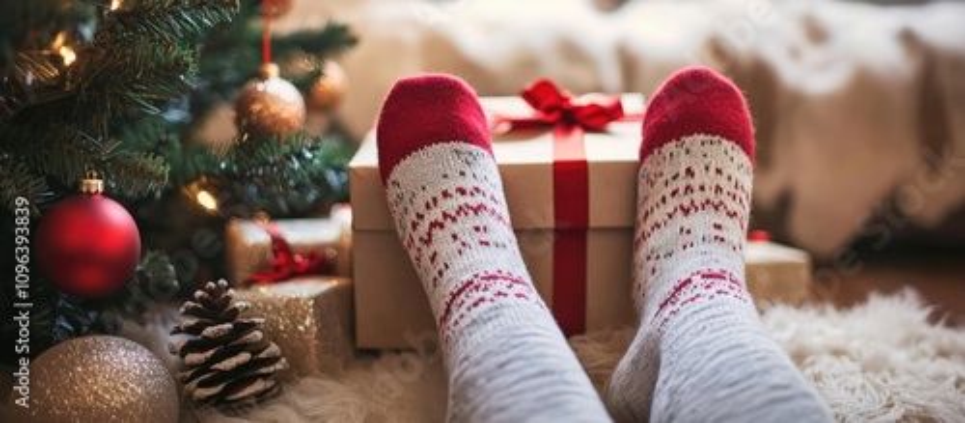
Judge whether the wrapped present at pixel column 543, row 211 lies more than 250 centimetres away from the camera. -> No.
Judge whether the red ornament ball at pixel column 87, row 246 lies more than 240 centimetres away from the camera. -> No.
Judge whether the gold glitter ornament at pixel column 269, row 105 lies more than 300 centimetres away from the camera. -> No.
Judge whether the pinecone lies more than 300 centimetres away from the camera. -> No.
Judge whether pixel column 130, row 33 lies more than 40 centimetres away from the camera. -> Yes.
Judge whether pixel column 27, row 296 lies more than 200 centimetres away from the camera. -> No.
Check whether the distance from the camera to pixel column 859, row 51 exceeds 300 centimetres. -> No.
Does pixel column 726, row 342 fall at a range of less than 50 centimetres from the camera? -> No.
